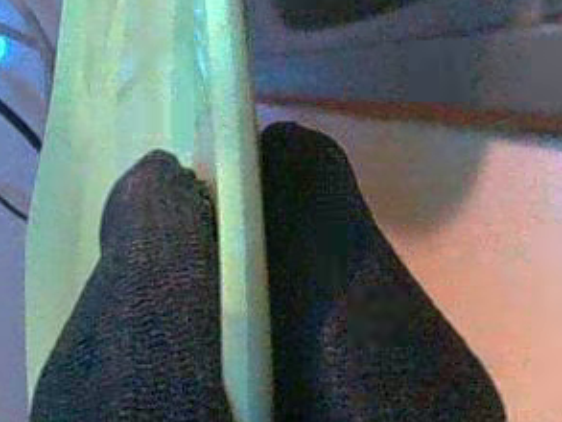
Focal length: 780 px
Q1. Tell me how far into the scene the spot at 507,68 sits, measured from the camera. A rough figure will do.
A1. Around 19 cm.

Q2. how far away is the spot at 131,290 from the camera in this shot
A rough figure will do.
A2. Around 7 cm.

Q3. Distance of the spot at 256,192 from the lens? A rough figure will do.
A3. Looks like 7 cm.

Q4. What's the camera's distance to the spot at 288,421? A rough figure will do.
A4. Depth: 7 cm.

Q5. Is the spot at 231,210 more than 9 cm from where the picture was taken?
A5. No.

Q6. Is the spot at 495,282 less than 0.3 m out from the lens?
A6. Yes.

